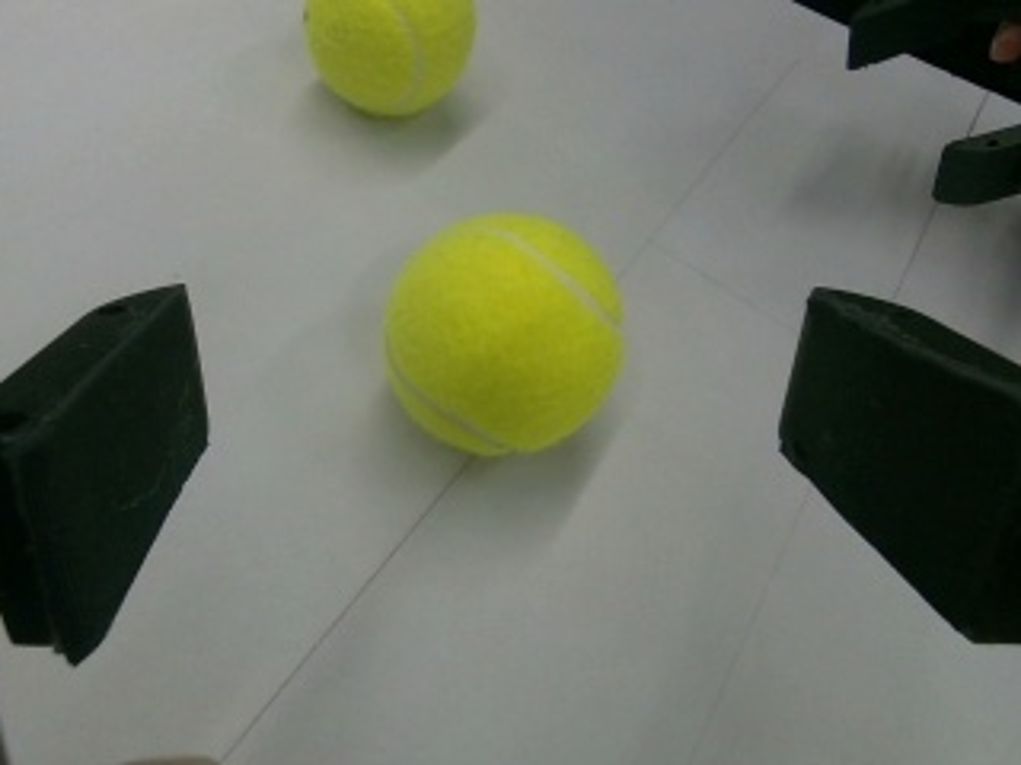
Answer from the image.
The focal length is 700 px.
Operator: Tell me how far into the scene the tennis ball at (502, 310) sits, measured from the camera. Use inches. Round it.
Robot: 6 in.
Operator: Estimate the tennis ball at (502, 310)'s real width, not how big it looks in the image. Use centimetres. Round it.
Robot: 6 cm.
